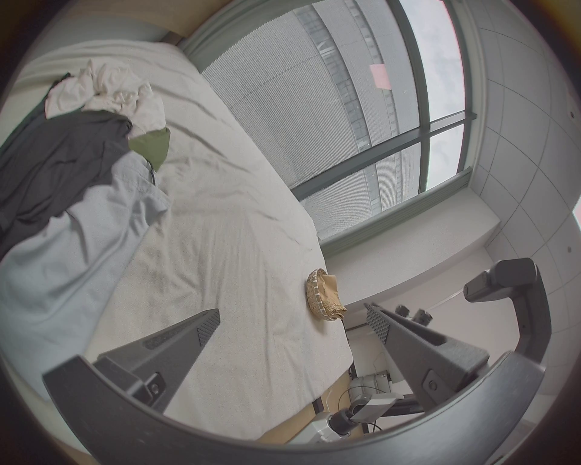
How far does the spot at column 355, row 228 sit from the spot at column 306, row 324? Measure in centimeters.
162.2 centimeters
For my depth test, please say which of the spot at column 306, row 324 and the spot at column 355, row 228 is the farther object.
The spot at column 355, row 228
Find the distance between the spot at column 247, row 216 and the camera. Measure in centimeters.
54.2 centimeters
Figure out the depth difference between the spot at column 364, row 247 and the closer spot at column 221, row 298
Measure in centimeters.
173.8 centimeters
